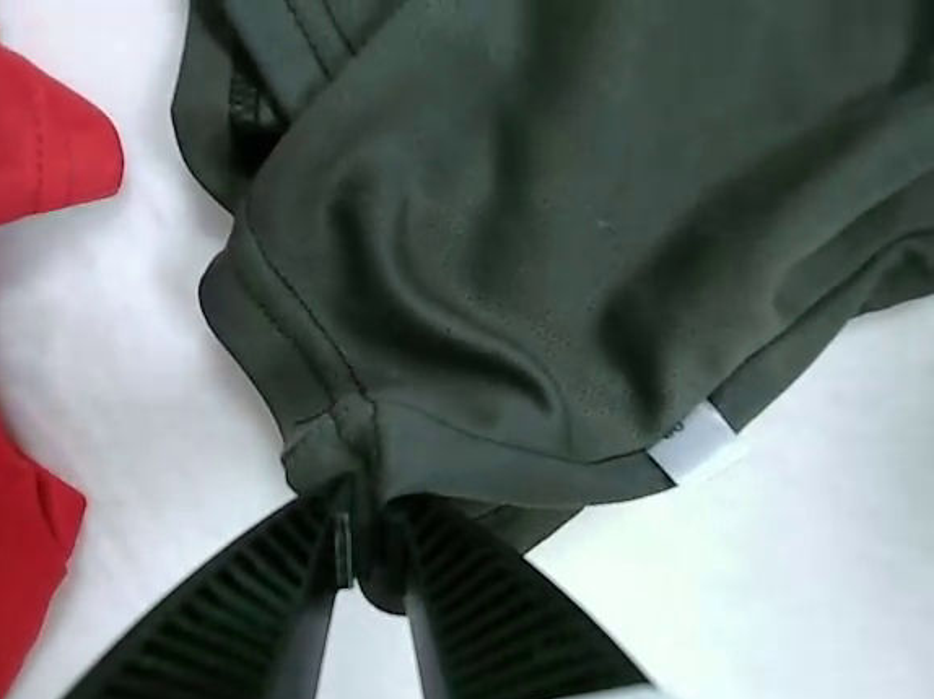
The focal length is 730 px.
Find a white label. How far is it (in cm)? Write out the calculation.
Location: (702, 447)
Edges: (667, 473), (725, 421)
Apparent size = sqrt((725 - 667)^2 + (473 - 421)^2) = 78 px
Real size ≈ 1.7 cm
Depth = focal length * real size / apparent size = 730 * 1.7 / 78 = 15.9 cm
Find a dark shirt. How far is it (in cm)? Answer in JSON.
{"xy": [544, 244], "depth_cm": 15.4}
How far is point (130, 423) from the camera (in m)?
0.185
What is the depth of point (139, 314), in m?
0.177
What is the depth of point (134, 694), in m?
0.080
